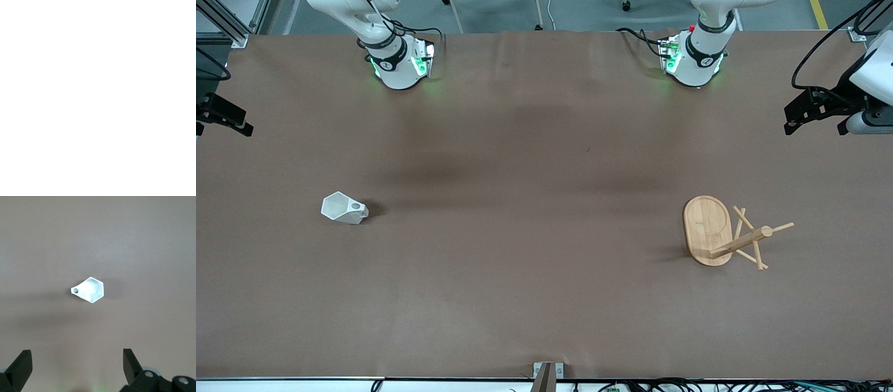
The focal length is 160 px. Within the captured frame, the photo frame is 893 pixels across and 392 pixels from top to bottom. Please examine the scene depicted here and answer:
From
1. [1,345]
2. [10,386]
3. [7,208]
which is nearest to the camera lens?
[10,386]

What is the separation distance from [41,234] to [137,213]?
35.7 centimetres

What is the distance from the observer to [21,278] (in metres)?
0.595

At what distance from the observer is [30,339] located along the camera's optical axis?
63.6cm

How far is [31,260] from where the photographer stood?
586 millimetres

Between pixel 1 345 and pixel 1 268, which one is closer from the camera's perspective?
pixel 1 268

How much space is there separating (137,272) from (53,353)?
47.5 cm

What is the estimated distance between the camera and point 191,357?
0.681m

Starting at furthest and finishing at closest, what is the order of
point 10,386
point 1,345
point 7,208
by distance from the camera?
point 1,345 → point 7,208 → point 10,386

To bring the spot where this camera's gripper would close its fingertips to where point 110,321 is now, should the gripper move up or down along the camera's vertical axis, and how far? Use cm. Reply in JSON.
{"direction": "down", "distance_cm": 5.2}

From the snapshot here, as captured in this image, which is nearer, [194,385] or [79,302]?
[194,385]

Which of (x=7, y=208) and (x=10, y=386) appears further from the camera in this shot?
(x=7, y=208)

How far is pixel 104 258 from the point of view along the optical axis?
59.8cm

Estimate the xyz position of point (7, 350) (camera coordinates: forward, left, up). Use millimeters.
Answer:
(640, 383, -240)

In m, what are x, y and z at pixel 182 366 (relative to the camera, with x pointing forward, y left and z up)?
(0.687, -0.355, -0.308)

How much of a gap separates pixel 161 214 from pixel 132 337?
1.569 feet

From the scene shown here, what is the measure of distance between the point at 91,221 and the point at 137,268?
0.797 feet

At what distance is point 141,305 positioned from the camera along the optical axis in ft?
2.080

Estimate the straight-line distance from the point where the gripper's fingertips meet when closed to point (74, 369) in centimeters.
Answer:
57.3

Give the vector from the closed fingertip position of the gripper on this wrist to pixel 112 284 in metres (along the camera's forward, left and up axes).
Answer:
(0.453, -0.075, 0.096)

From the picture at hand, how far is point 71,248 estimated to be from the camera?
586mm

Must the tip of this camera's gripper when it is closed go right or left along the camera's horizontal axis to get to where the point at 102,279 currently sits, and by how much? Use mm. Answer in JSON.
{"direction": "right", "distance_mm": 38}

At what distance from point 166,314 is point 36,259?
553mm

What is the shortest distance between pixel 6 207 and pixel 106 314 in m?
0.545

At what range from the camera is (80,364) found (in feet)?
2.179

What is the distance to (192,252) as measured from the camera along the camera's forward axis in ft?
1.992

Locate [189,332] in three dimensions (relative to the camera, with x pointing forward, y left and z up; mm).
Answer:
(661, -372, -157)
